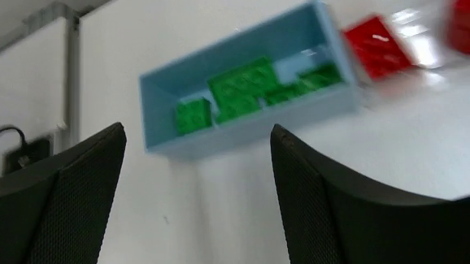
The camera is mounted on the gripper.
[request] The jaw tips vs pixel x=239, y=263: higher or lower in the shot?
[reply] higher
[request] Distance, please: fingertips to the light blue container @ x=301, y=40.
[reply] 0.171 m
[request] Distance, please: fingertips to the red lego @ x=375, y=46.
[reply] 0.177 m
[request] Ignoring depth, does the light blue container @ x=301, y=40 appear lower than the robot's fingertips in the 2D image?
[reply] no
